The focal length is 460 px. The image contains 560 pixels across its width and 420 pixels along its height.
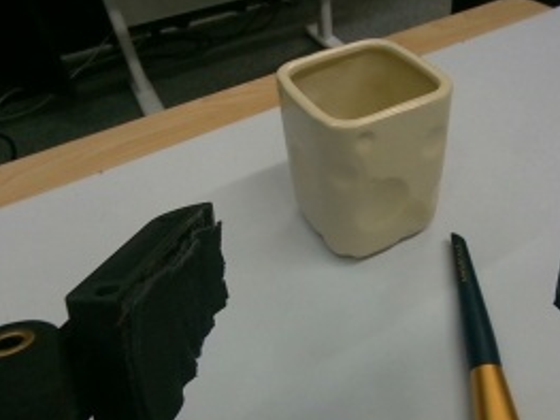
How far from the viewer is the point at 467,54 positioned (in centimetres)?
47.1

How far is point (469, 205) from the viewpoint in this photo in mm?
315

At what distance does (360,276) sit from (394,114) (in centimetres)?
10.8

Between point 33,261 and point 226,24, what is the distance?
2.062m

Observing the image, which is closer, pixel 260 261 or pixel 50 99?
pixel 260 261

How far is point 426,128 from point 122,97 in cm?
177.9

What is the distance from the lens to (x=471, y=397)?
217mm

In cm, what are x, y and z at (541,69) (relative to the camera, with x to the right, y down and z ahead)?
(26.5, -14.3, 43.5)

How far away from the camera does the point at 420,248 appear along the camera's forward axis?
0.294 m

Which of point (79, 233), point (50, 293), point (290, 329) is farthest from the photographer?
point (79, 233)

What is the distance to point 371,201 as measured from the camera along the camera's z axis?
257 millimetres

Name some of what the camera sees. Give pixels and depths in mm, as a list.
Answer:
- cream square cup (367, 141): 228 mm
- brush (480, 357): 220 mm

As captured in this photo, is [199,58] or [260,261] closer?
[260,261]

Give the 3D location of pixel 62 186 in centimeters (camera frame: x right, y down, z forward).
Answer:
(-17.1, -1.9, 39.6)

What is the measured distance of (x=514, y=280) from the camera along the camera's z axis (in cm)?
26.5

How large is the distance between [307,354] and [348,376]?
26 mm

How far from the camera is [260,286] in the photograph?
292 mm

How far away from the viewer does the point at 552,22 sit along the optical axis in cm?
50.6
